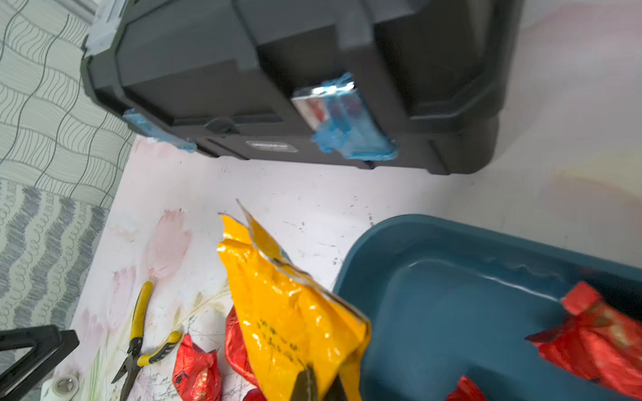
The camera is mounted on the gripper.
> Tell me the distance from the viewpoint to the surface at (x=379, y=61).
13.4 centimetres
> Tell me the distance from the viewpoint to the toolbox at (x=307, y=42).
15.0 centimetres
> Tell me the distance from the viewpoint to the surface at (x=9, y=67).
51.6 centimetres
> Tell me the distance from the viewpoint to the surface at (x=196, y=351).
30.9 centimetres
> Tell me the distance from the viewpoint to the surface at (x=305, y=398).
7.6 centimetres
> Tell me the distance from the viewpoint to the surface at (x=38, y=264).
55.9 centimetres
